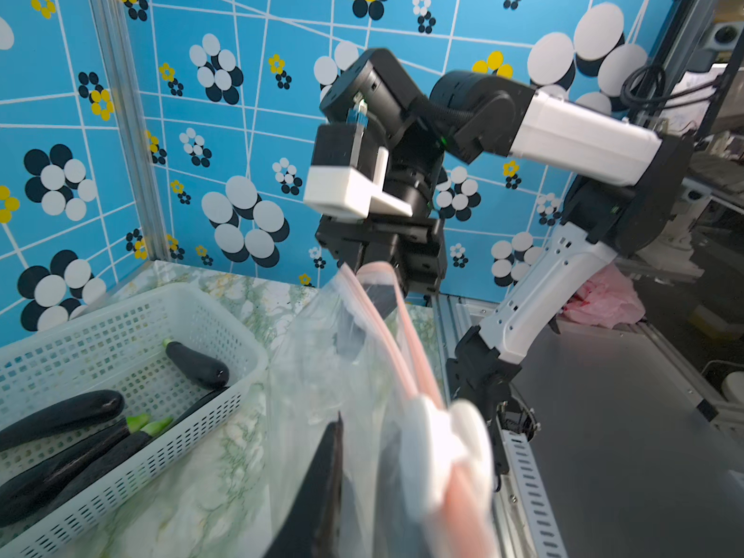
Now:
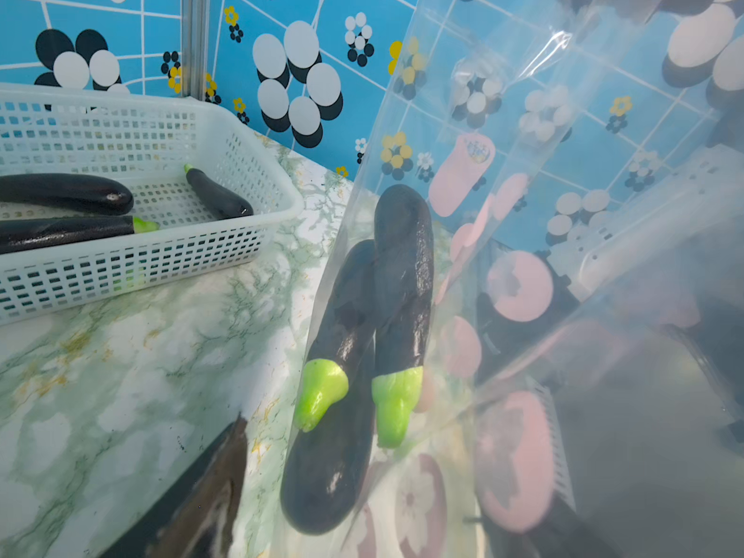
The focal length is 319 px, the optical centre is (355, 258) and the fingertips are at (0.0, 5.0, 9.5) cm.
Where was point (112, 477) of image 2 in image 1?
out of view
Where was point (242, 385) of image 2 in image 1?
[248, 547]
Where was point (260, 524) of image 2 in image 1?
out of view
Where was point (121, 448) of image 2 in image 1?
out of view
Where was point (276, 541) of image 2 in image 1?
out of view
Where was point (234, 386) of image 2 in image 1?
[243, 550]
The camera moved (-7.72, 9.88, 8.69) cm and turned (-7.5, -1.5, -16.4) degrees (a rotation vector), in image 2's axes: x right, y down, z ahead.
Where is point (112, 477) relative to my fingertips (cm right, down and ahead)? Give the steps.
In image 1: out of view, so can't triangulate
Depth by eye ≈ 24.6 cm
Right of the camera ≈ -18.8 cm
Down from the camera ≈ 15.8 cm
From the fingertips = (right, down, depth) - fingertips = (-18.8, 15.8, 24.6) - (0.0, 5.0, 9.5) = (-18.8, 10.8, 15.1) cm
Between the fingers? no
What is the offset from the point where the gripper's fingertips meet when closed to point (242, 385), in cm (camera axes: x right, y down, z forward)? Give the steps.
In image 1: (248, 547)
Lens distortion: small, but non-square pixels can throw off triangulation
Depth by eye ≈ 32.8 cm
Right of the camera ≈ -11.6 cm
Down from the camera ≈ 12.2 cm
From the fingertips = (right, down, depth) - fingertips = (-11.6, 12.2, 32.8) - (0.0, 5.0, 9.5) = (-11.6, 7.2, 23.3) cm
Between the fingers? no
